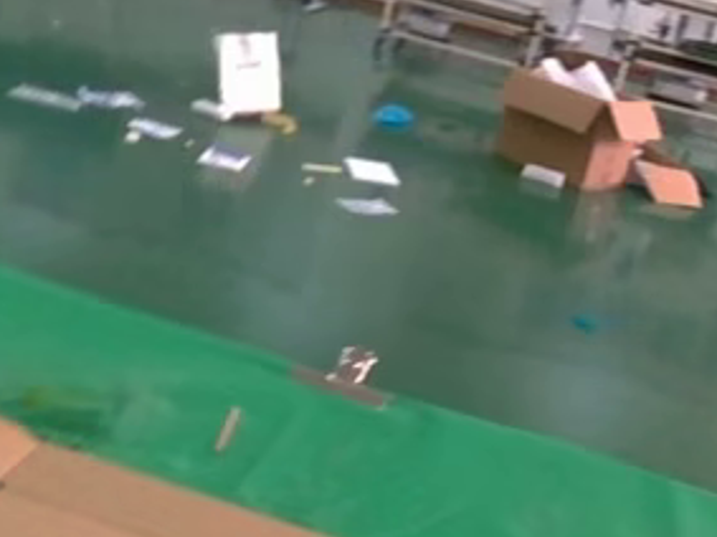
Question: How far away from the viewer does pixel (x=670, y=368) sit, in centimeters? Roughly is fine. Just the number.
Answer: 303

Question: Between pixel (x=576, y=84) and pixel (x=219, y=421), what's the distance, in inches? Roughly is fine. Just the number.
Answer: 151

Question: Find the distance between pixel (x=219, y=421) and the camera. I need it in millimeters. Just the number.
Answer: 648

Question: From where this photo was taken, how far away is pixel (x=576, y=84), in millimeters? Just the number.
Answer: 4240

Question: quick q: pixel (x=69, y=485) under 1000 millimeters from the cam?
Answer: yes

